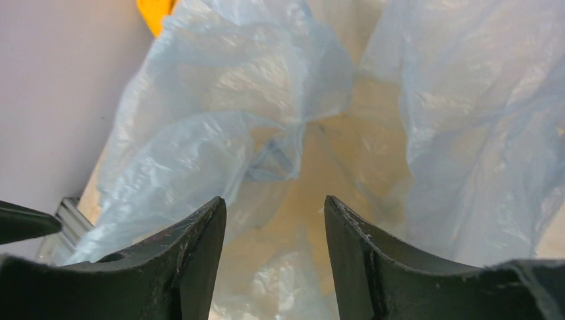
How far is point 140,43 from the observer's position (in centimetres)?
63.9

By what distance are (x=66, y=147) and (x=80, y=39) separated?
0.765ft

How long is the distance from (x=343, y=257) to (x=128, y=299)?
7.5 centimetres

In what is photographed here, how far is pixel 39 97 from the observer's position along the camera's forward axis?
54.2 cm

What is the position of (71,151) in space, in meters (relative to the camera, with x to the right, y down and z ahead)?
(-0.470, -0.024, 0.633)

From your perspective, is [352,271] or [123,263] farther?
[352,271]

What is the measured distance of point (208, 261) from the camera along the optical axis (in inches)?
4.31

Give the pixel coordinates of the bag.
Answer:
(213, 133)

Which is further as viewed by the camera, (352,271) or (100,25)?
(100,25)

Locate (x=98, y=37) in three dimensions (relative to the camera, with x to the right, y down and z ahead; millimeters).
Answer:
(-369, -251, 572)

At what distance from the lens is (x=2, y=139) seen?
52.9 centimetres

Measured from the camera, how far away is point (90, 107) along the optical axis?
622mm

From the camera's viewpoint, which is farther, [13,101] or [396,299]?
[13,101]

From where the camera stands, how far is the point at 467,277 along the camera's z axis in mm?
42

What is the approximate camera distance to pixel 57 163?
2.043 ft

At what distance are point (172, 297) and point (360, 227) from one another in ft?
0.21

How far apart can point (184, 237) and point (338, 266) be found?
0.06 metres

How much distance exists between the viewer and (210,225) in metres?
0.11
